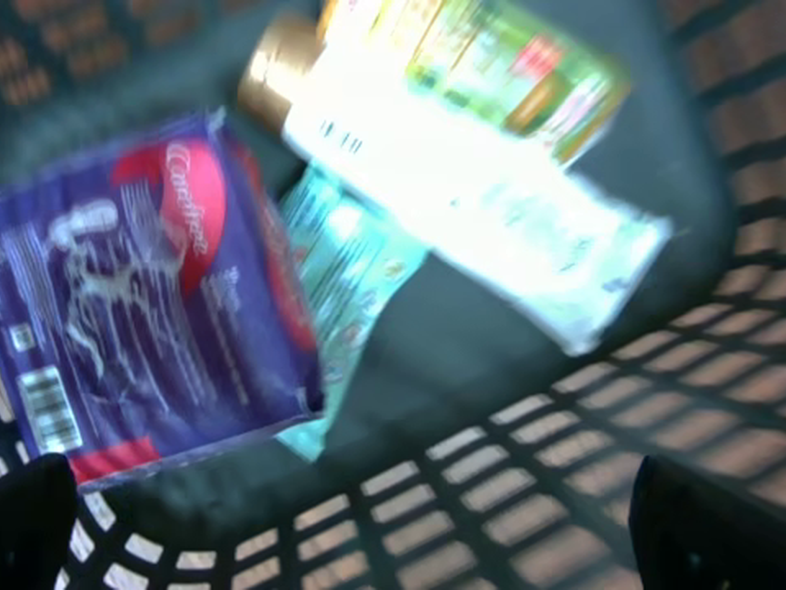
### Using pixel coordinates with the origin at the top-left corner, does the green packet at pixel 359,256 have a smaller x value than the purple pack?
No

### If I exchange the positions of the green packet at pixel 359,256 and the purple pack, which way does the green packet at pixel 359,256 travel in this photo, right or left?
Left

